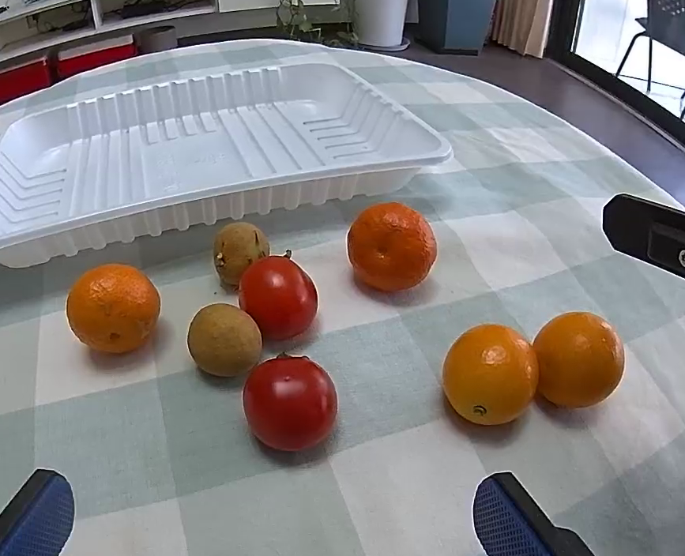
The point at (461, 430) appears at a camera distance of 16.4 centimetres.
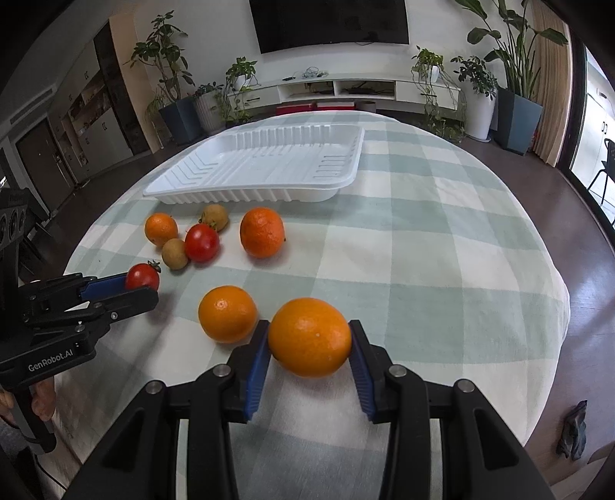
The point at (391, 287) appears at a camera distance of 13.6 centimetres.
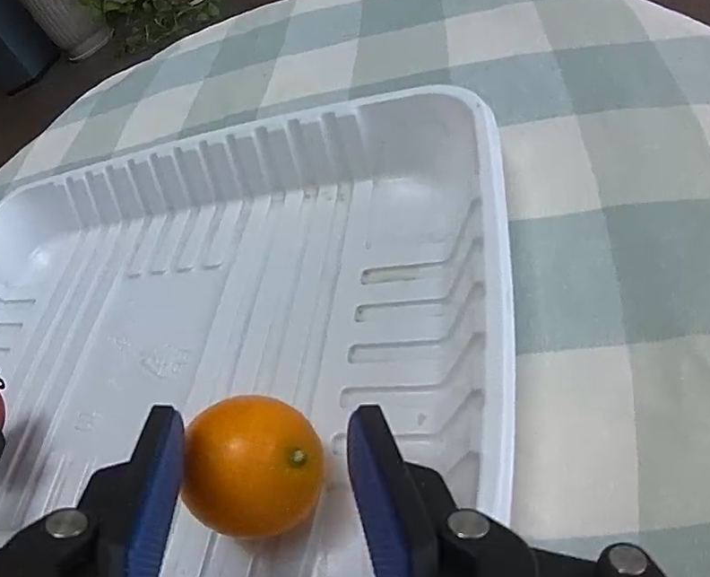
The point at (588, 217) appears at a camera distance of 15.8 centimetres.
